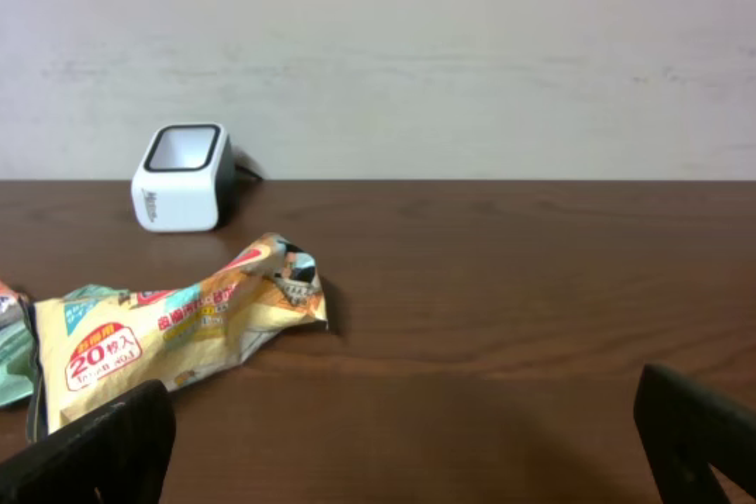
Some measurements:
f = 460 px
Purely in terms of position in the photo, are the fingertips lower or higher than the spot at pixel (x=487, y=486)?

In the photo, the fingertips appear higher than the spot at pixel (x=487, y=486).

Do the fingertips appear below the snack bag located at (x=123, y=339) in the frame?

Yes.

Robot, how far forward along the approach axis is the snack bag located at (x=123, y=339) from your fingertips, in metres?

Roughly 0.137 metres ahead of the tips.

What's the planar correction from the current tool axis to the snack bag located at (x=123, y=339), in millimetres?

To center the snack bag located at (x=123, y=339) on the tool axis, the gripper moves 152 millimetres to the left and 81 millimetres down.

